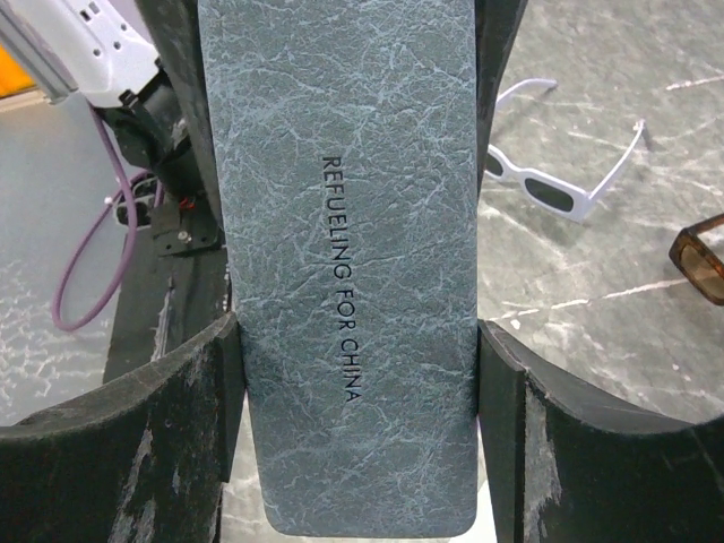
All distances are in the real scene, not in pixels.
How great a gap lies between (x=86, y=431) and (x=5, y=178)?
77.1cm

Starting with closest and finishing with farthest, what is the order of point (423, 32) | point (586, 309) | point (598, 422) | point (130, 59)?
point (598, 422) < point (423, 32) < point (586, 309) < point (130, 59)

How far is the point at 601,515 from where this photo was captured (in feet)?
0.196

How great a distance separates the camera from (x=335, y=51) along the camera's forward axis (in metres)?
0.116

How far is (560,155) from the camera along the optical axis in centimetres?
48.9

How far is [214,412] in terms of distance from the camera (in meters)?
0.108

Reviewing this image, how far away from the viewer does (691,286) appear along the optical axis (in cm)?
38.7

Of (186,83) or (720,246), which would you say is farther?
(720,246)

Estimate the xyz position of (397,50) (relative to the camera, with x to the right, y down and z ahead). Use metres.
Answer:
(0.008, -0.052, 0.115)

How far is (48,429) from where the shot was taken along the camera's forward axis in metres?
0.067

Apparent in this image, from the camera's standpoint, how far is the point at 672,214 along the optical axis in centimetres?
42.6

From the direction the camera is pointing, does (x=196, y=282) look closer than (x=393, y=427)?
No

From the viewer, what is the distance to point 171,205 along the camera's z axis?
0.556 m

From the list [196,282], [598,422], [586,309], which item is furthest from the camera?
[196,282]

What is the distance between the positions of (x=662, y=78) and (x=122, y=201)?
2.058 ft

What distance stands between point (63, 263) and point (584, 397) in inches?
23.95

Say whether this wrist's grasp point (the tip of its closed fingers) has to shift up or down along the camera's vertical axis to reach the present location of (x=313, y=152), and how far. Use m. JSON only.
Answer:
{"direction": "up", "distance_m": 0.047}

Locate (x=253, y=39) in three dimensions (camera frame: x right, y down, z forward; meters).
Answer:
(-0.025, -0.055, 0.117)

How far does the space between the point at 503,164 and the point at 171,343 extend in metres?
0.356

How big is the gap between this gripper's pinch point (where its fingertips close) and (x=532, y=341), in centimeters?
28.5

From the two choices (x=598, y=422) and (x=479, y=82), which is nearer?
(x=598, y=422)

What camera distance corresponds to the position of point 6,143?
0.724 metres

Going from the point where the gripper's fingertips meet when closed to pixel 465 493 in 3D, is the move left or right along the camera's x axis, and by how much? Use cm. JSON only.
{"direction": "right", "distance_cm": 2.8}

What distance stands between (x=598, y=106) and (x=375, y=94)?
0.488m

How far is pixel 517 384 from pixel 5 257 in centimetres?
67.1

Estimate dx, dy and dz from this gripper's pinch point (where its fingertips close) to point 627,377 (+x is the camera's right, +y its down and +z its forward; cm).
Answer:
(20.1, 6.3, 21.4)

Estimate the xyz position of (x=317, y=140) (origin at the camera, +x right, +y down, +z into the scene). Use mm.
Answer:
(-11, -32, 121)
